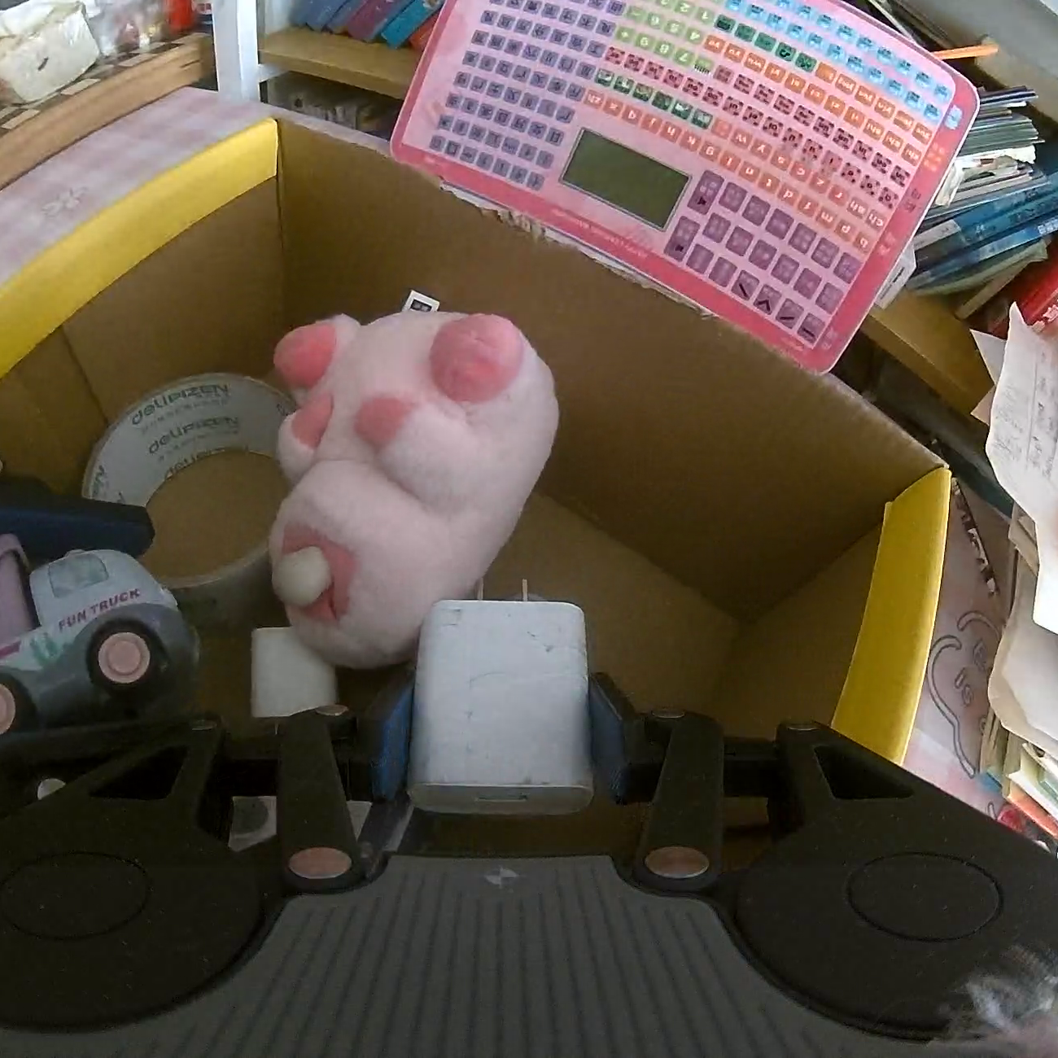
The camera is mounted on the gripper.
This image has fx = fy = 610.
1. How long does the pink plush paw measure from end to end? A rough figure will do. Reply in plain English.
Best guess, 9 centimeters.
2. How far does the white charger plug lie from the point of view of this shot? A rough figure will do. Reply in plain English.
Roughly 13 centimeters.
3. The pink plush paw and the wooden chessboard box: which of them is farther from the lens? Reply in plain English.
The wooden chessboard box, it's more distant.
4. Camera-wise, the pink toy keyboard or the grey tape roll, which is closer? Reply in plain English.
The grey tape roll is nearer.
